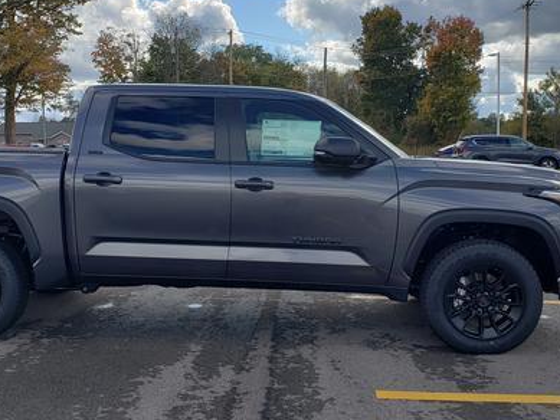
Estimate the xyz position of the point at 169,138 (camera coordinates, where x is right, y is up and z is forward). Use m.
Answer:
(-0.84, 0.54, 4.80)

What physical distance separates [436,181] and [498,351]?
133 cm

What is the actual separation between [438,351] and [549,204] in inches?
52.6

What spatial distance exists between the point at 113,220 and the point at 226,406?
5.47 feet

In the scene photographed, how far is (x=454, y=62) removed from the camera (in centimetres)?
5701

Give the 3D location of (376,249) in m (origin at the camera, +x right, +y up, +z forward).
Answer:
(0.69, -0.28, 4.67)

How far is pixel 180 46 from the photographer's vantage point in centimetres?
6101

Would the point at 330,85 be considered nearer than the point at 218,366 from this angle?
No

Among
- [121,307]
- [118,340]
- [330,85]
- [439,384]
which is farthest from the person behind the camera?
[330,85]

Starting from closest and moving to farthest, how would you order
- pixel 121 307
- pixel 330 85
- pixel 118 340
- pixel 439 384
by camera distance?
1. pixel 439 384
2. pixel 118 340
3. pixel 121 307
4. pixel 330 85

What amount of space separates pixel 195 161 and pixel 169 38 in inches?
2331

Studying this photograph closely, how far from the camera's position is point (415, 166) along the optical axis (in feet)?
15.5

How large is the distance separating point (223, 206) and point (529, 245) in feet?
7.67

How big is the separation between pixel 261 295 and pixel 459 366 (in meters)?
2.52

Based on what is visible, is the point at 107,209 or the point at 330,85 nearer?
the point at 107,209

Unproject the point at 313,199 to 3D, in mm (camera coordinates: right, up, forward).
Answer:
(234, 79, 4616)

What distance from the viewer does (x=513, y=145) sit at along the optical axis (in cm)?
3088

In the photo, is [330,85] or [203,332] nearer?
[203,332]

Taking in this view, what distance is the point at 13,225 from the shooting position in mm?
4937

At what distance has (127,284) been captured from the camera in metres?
4.90

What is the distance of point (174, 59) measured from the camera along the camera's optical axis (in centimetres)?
6041

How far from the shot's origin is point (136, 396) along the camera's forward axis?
12.7 feet

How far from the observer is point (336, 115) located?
4810 millimetres
